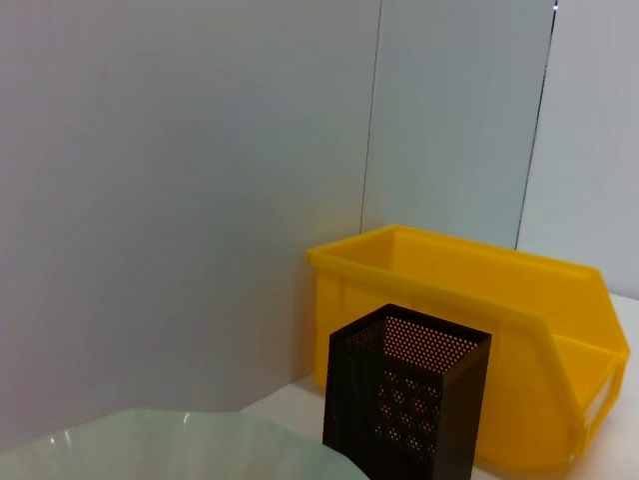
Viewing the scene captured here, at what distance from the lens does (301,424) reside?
1.506 ft

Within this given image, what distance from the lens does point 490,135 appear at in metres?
0.72

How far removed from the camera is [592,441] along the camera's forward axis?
46.3cm

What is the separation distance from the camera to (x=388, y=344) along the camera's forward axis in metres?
0.40

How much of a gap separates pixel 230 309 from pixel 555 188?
0.57m

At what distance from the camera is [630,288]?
807 mm

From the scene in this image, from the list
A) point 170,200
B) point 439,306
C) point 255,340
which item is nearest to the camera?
point 170,200

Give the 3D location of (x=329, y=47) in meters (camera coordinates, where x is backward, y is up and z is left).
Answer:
(-0.459, 0.146, -0.013)

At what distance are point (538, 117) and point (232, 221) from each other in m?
0.57

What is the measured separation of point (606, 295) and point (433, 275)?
142 mm

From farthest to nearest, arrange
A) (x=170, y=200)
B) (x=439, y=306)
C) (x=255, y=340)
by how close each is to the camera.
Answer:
(x=255, y=340), (x=439, y=306), (x=170, y=200)

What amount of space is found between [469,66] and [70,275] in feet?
1.56

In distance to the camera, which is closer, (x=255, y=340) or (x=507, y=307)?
(x=507, y=307)

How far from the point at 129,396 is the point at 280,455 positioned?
0.10 m

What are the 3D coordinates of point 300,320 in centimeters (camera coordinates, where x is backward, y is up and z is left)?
(-50.6, -6.5, 1.0)

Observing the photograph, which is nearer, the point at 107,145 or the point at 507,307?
the point at 107,145

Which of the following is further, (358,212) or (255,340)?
(358,212)

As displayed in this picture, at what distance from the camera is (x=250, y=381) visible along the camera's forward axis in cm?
47.3

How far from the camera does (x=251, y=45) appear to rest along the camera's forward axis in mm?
396

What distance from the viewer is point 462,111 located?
2.147 ft

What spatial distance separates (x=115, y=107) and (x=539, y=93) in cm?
64.6

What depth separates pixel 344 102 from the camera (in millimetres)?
488

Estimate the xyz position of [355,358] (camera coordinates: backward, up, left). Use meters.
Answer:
(-0.340, -0.065, -0.024)
